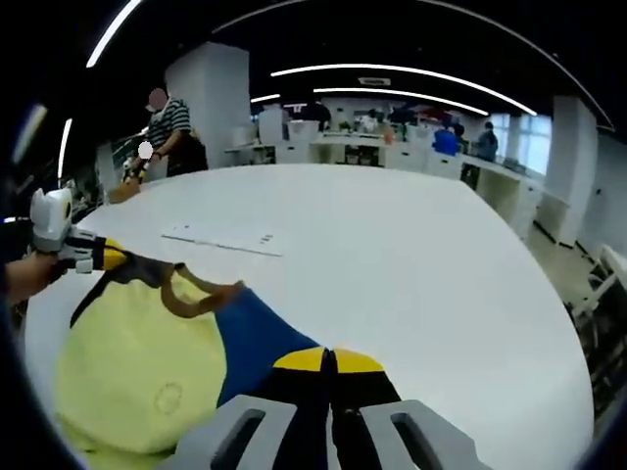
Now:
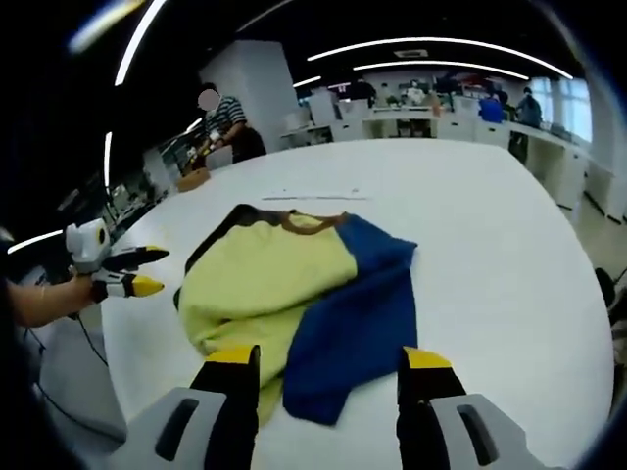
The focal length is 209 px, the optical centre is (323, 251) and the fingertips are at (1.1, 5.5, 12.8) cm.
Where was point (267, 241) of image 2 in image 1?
[141, 312]
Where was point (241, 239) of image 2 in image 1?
[114, 303]
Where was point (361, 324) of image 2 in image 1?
out of view
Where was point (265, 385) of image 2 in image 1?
out of view
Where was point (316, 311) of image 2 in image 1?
out of view
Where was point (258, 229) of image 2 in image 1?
[134, 290]
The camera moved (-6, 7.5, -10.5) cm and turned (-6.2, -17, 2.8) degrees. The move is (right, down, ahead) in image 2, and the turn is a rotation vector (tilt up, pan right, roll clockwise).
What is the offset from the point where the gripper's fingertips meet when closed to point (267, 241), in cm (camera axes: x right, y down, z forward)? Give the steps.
Match in image 1: (141, 312)
Lens distortion: too large to triangulate
Estimated depth ≈ 32.8 cm
Right of the camera ≈ -8.9 cm
Down from the camera ≈ -1.7 cm
Offset = (right, down, depth) − fingertips = (-8.9, -1.7, 32.8) − (1.1, 5.5, 12.8) = (-10.0, -7.2, 20.0) cm
Between the fingers? no
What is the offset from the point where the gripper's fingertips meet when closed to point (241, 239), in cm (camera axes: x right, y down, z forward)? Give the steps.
Match in image 1: (114, 303)
Lens distortion: too large to triangulate
Estimated depth ≈ 32.8 cm
Right of the camera ≈ -13.6 cm
Down from the camera ≈ -2.0 cm
Offset = (right, down, depth) − fingertips = (-13.6, -2.0, 32.8) − (1.1, 5.5, 12.8) = (-14.7, -7.5, 20.0) cm
Between the fingers? no
